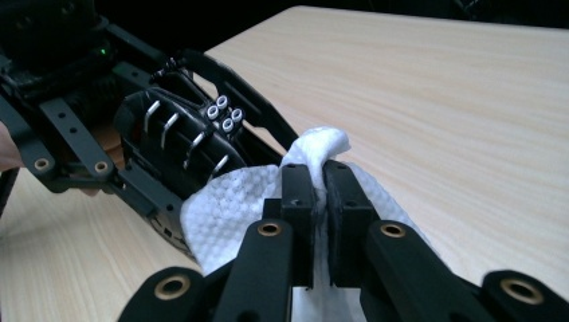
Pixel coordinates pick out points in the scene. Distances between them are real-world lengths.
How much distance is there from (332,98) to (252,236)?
297 millimetres

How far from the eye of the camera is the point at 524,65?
1.030 ft

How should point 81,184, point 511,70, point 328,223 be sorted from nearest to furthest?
point 328,223, point 81,184, point 511,70

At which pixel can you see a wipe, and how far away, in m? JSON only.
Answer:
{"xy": [230, 207], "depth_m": 0.101}

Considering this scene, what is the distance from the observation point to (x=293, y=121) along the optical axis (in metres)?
0.326

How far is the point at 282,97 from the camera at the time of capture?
36.8 cm

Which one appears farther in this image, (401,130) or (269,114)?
(401,130)

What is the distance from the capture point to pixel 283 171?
0.097m

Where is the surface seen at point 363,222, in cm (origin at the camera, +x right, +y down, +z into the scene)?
(2.0, 1.5, 7.5)

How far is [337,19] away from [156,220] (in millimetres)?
502

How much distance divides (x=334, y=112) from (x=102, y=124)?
224mm

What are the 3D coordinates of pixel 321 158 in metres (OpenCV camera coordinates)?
(0.014, -0.001, 0.109)

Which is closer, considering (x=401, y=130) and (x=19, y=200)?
(x=401, y=130)

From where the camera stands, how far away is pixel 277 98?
36.8cm

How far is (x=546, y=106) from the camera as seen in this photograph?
262 mm

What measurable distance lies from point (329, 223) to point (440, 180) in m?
0.177

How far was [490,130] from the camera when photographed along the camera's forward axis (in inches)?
10.04

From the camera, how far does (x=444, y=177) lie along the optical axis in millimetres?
229
